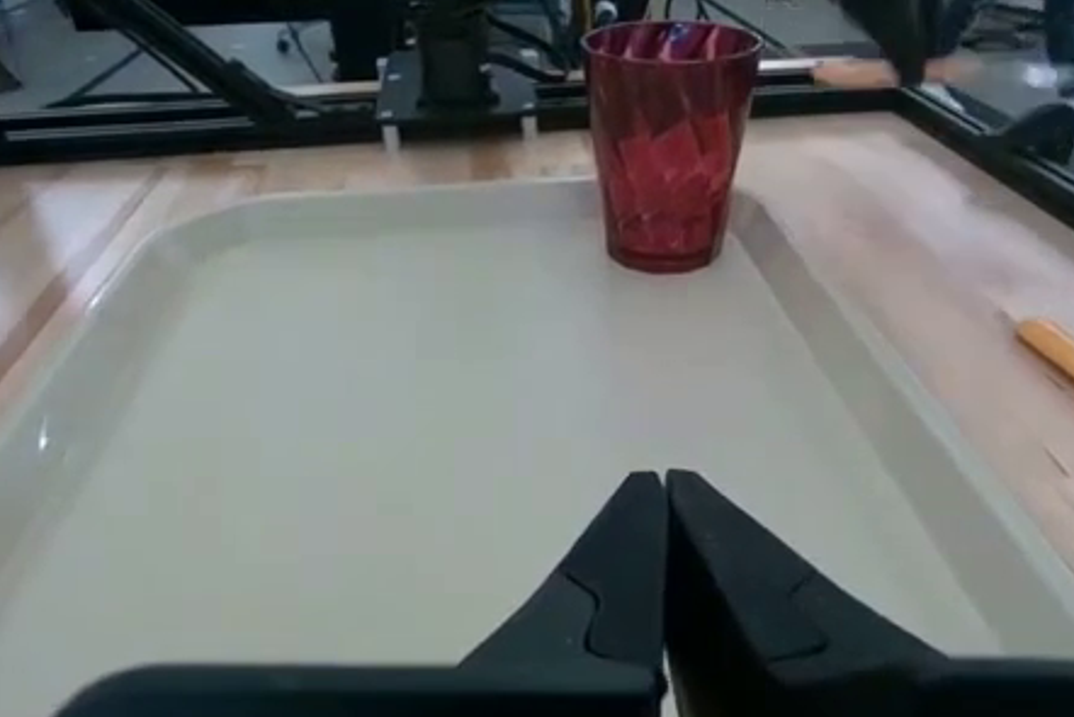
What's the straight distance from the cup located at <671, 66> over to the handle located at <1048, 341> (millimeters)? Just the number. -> 215
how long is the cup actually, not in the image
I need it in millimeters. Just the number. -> 131
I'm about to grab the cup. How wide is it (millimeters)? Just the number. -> 75
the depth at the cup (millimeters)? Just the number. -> 375
